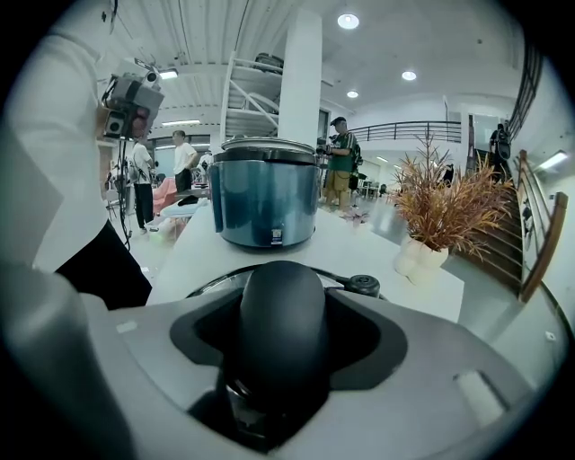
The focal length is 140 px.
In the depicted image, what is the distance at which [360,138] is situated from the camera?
227.50 inches

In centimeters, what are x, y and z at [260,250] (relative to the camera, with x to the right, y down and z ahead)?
(-6.2, 5.4, 29.5)

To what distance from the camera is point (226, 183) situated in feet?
0.72

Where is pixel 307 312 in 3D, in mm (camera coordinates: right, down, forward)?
(14, 60, 84)

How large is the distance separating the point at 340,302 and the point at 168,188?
3622mm

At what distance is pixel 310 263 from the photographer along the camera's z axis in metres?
0.26

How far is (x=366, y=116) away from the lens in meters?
5.11

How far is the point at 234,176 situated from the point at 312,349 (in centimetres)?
23.9

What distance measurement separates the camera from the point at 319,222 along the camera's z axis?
50.2 centimetres

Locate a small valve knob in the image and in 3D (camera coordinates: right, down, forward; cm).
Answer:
[363, 284], at (7.4, 5.7, 11.7)

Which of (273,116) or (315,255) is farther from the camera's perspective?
(273,116)

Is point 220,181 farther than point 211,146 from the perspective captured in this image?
No

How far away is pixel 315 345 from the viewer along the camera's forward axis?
6.9 centimetres

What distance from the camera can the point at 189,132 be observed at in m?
4.24

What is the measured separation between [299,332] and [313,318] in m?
0.01

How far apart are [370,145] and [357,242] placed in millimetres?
7474

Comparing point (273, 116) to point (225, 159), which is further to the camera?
point (273, 116)

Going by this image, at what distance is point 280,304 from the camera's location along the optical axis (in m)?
0.09
